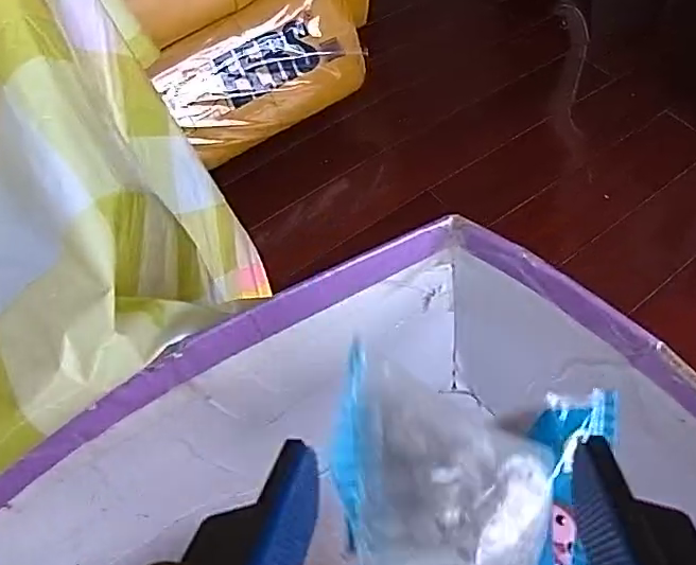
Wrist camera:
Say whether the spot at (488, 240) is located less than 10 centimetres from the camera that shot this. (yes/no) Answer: No
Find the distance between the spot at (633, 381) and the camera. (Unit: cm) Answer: About 17.9 centimetres
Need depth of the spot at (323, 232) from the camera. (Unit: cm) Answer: About 97.5 centimetres
